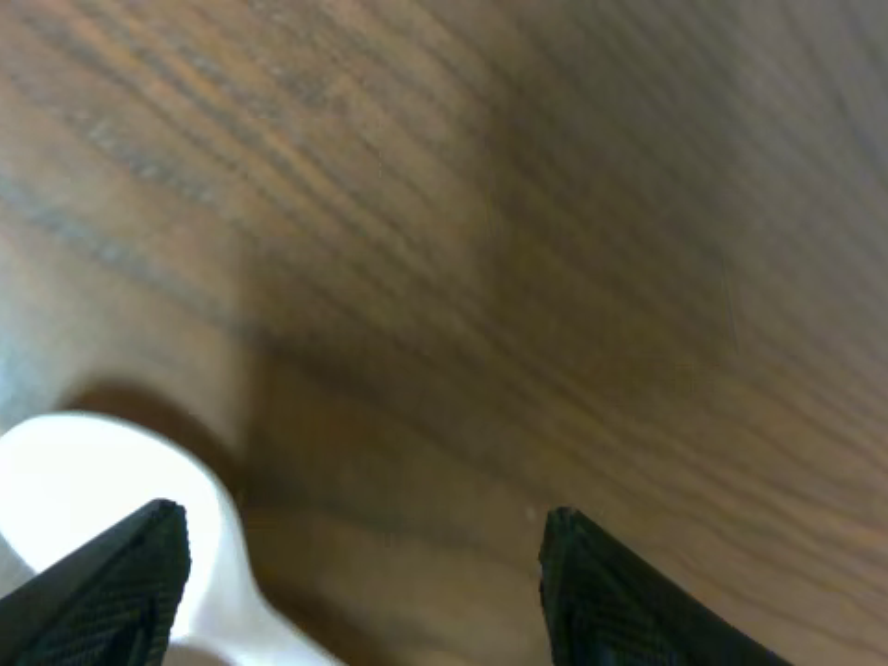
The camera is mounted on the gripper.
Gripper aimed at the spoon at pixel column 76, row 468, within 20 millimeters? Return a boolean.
false
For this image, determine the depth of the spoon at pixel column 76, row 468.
114 millimeters
